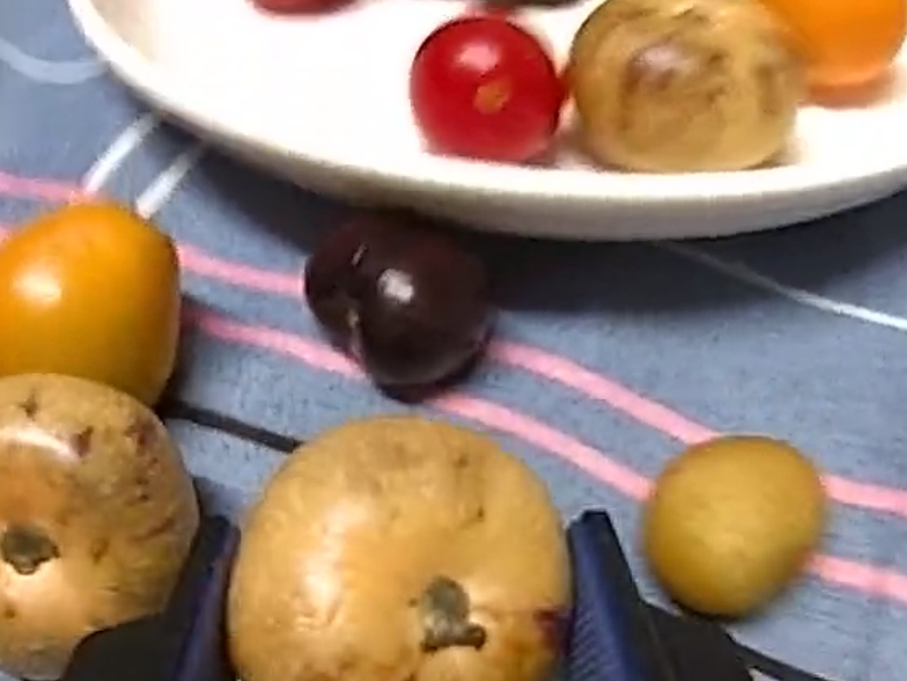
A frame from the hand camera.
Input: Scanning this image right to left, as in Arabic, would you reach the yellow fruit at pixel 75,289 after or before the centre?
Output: after
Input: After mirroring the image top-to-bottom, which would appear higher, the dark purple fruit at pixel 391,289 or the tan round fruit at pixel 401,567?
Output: the tan round fruit
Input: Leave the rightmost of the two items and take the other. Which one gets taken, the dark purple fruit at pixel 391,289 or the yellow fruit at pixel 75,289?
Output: the yellow fruit
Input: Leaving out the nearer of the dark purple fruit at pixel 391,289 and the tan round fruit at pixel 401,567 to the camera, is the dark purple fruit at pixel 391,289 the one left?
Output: yes
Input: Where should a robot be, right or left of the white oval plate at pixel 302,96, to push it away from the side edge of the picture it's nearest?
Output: left
